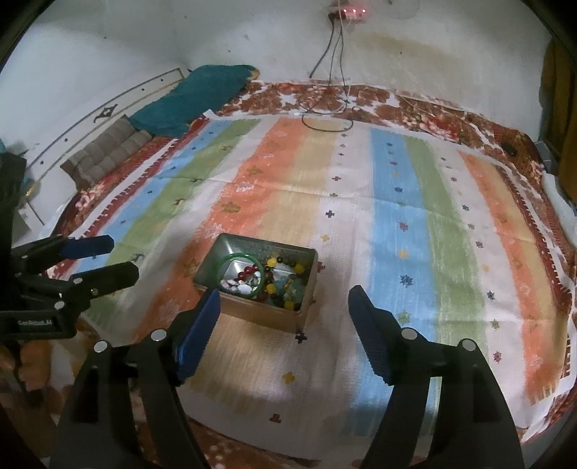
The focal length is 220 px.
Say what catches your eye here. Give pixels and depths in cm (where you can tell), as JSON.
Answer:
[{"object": "green bangle", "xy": [240, 255]}, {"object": "folded grey mat", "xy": [108, 152], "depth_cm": 60.5}, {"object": "rectangular metal tin", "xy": [263, 318], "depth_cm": 25.2}]

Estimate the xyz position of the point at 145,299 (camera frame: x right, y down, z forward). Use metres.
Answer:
(-0.229, 0.101, 0.293)

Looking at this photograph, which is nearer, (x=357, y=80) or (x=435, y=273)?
(x=435, y=273)

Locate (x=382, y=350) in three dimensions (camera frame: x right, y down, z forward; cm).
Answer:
(3.6, 4.3, 7.0)

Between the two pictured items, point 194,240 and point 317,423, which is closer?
point 317,423

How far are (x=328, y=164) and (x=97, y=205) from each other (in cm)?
66.6

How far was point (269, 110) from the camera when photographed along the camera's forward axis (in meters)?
0.78

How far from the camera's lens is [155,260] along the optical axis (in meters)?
0.35

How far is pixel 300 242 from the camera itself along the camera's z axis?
0.37m

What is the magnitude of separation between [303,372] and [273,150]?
0.52 meters

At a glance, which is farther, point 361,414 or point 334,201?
point 334,201

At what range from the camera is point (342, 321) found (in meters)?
0.27

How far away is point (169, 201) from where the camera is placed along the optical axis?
0.46 m

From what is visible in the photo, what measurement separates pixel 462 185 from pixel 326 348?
21.40 inches

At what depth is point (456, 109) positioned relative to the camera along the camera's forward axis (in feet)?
2.24

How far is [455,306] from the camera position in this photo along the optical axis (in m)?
0.26

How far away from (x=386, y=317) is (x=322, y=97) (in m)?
0.96

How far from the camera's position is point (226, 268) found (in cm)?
32.6
